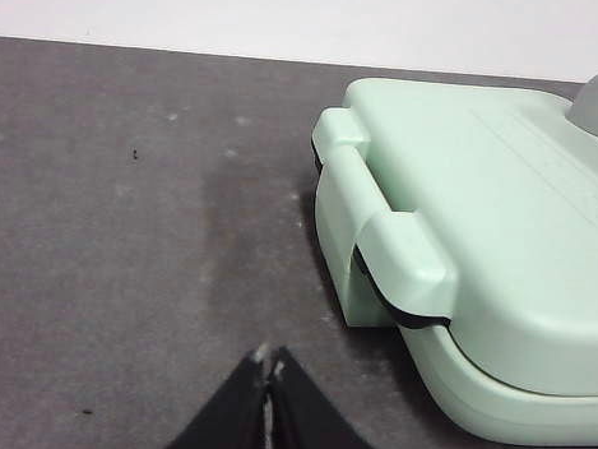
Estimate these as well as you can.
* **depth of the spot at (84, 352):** 26.8 centimetres
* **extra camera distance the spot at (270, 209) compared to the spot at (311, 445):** 32.1 centimetres
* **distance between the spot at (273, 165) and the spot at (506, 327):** 28.3 centimetres
